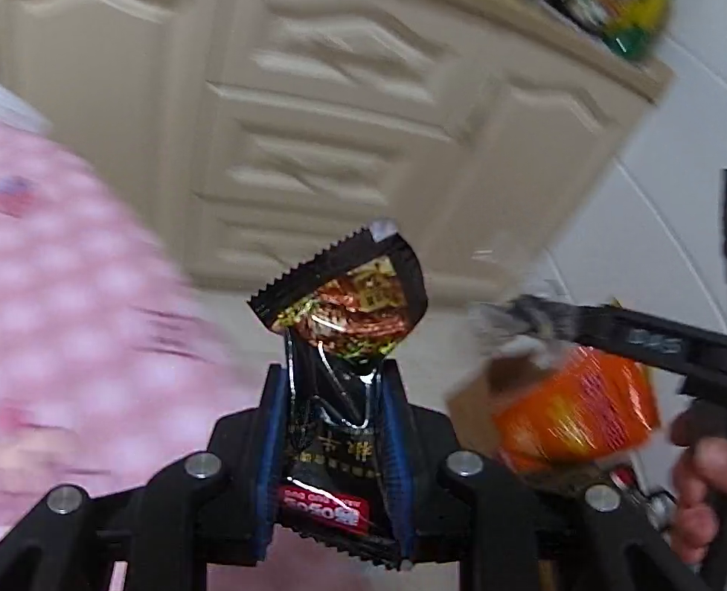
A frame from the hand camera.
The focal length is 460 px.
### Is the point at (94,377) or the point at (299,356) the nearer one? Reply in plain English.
The point at (299,356) is nearer the lens.

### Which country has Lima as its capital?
Lima is the capital of Peru.

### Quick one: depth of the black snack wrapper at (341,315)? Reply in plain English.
I'd say 11.9 centimetres.

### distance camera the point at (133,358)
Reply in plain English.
Its depth is about 15.8 centimetres.

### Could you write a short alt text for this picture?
A gripper holds up a small shiny packet in a room with pale cabinets and a pink checked fabric.

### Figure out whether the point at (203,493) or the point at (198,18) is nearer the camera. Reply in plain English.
the point at (203,493)

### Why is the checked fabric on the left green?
It isn't green; the checked fabric on the left is pink and white.

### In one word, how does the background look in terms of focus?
Blurry

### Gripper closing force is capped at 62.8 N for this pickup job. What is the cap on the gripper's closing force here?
The closing force is capped at 62.8 N.

